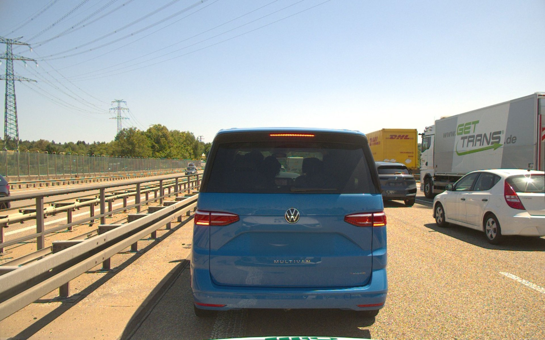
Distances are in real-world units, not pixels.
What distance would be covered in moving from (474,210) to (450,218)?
4.28 feet

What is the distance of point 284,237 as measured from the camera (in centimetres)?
411

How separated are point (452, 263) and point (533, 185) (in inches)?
177

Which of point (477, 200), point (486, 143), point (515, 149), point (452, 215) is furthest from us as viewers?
point (486, 143)

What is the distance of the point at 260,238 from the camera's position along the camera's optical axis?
13.3 feet

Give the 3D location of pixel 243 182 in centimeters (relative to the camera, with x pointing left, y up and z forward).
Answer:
(31, -14, 426)

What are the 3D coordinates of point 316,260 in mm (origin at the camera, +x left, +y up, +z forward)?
(-345, -776, 3997)

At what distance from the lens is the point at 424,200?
20695mm

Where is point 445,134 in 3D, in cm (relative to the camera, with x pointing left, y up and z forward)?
(-762, 143, 2076)

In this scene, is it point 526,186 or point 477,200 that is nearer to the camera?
point 526,186

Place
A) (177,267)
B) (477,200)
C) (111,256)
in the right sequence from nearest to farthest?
(111,256) < (177,267) < (477,200)

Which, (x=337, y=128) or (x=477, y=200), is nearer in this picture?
(x=337, y=128)

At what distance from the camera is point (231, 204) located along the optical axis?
13.2 ft

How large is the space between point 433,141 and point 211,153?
20.0 meters

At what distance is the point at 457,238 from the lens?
32.8 ft

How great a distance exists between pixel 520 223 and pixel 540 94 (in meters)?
6.75

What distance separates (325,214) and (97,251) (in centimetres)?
262

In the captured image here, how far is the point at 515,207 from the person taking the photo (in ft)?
29.2

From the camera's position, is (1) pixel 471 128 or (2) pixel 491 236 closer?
(2) pixel 491 236

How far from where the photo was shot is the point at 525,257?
7.98m

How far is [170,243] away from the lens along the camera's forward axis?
8524 mm

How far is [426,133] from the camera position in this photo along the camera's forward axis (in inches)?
921

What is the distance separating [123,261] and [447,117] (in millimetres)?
18897
